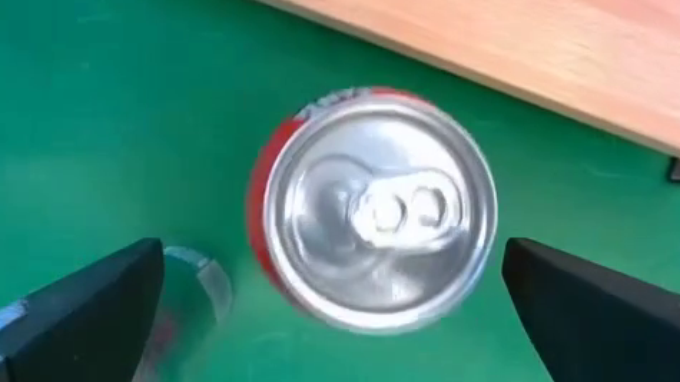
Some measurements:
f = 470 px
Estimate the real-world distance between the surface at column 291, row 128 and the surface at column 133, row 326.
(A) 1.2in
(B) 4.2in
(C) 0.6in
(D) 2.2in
(D)
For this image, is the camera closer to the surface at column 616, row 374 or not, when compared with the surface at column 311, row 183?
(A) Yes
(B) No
(A)
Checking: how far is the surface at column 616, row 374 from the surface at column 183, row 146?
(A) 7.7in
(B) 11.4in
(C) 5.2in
(A)
